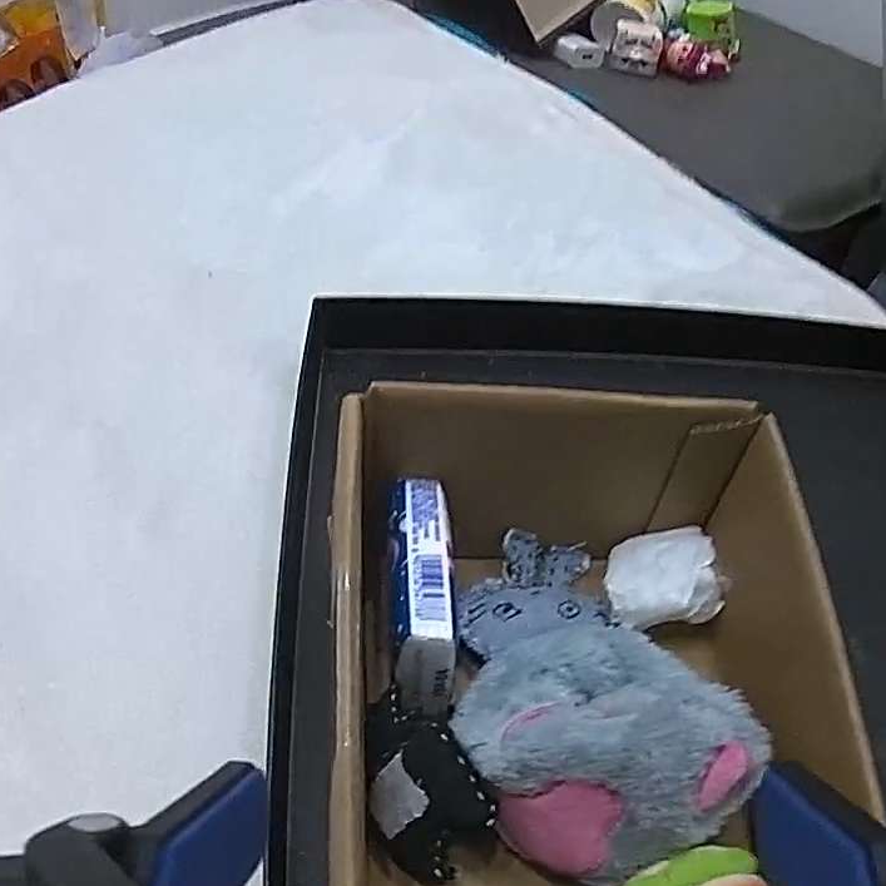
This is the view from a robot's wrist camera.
> Pulling the white wad toward the side edge of the photo it's farthest from: right or left?
left
> If this photo were flipped left-to-right, on which side would the white wad appear, left or right?
left
